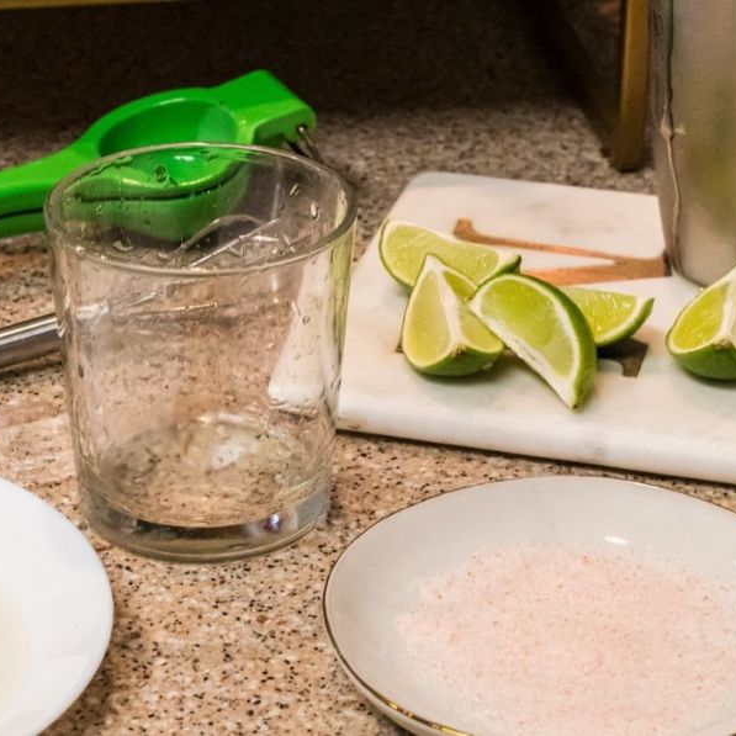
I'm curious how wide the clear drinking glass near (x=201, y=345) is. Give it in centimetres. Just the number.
7.4
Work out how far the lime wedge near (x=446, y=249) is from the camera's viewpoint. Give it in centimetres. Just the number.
75.0
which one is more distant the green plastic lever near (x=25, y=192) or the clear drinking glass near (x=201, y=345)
green plastic lever
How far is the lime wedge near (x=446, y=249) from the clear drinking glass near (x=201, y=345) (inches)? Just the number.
4.9
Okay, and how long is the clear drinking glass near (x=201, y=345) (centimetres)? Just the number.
11.0
